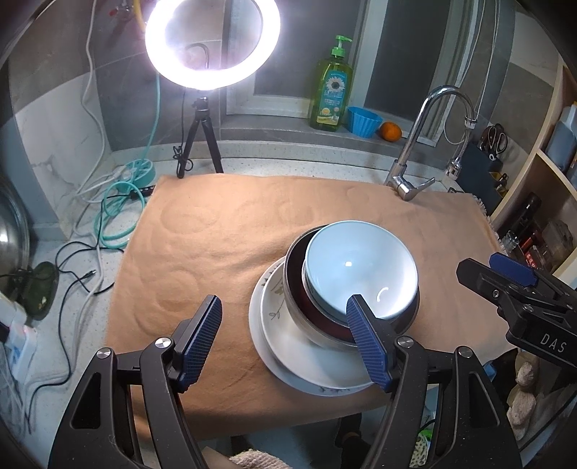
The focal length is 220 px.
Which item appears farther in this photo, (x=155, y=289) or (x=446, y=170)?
(x=446, y=170)

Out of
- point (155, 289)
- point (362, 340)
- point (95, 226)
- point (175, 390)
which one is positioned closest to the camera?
point (175, 390)

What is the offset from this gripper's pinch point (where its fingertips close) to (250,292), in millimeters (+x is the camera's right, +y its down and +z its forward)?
(-46, 36, 159)

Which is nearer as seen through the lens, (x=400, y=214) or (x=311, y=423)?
(x=311, y=423)

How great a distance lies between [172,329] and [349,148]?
610 mm

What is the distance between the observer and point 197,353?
0.254 ft

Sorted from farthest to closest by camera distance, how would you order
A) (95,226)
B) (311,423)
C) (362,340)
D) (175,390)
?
(95,226)
(311,423)
(362,340)
(175,390)

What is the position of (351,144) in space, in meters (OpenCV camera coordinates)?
(0.190, -0.274, 0.573)

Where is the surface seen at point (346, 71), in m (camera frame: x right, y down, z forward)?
(0.154, -0.421, 0.422)

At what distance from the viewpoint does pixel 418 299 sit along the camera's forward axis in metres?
0.189

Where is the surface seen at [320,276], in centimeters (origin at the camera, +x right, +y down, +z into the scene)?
(3.0, 3.1, 18.1)

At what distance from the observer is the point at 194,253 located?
0.315 meters

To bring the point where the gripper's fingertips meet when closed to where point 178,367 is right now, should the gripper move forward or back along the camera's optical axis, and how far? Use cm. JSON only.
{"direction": "back", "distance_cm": 6.6}

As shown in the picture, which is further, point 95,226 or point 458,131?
point 458,131

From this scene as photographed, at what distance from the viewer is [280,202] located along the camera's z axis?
412 mm

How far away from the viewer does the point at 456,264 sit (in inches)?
14.52

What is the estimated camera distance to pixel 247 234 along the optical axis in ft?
1.147

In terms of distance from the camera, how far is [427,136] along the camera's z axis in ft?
2.244

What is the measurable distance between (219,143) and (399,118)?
2.114 ft

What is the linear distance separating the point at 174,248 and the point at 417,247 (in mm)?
442

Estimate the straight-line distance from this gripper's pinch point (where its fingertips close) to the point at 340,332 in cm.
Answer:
6.4

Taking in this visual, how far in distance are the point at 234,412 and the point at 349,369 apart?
13.8 cm

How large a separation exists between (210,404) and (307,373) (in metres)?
0.123

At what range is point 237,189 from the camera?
0.423 meters

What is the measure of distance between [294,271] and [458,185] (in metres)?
0.767

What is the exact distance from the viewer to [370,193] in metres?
0.474

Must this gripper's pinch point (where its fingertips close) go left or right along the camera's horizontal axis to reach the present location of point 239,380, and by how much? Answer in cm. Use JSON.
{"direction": "left", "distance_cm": 5.2}
